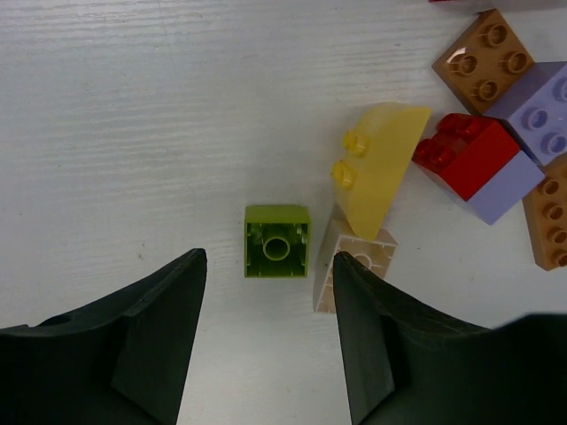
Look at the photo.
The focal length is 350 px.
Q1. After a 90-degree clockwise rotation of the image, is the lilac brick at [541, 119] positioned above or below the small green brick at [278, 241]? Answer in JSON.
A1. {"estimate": "below"}

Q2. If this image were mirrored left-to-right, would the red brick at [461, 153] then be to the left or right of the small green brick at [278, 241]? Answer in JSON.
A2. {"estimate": "left"}

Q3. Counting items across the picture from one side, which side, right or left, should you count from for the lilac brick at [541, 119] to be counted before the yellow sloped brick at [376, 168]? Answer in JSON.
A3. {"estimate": "right"}

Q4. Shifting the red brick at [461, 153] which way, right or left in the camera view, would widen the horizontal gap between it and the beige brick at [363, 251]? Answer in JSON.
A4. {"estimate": "right"}

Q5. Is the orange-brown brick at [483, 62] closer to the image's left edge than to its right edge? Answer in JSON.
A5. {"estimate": "no"}

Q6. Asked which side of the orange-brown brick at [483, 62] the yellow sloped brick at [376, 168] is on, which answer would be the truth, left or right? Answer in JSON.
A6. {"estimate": "left"}

